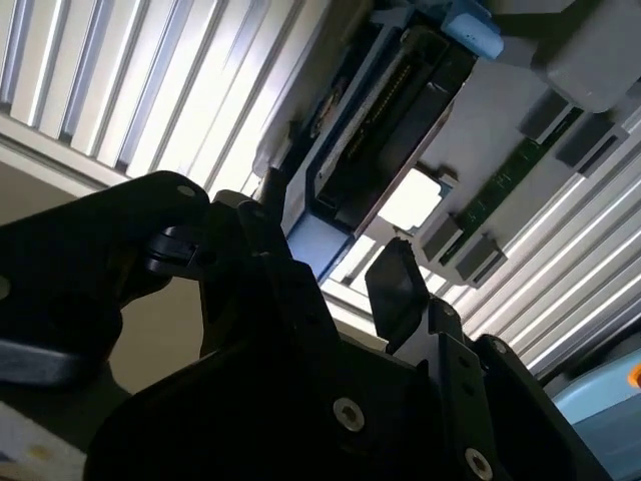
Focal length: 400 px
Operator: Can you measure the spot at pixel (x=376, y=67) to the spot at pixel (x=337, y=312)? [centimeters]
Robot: ~24.7 cm
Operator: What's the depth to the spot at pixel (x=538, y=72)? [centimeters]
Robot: ~13.5 cm
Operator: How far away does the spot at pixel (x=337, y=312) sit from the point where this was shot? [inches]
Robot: ~14.1 in
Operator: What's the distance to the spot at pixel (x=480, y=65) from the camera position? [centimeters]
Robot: ~25.1 cm
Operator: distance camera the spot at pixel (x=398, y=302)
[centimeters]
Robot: ~12.7 cm
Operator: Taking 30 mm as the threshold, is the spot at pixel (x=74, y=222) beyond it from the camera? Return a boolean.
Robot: True
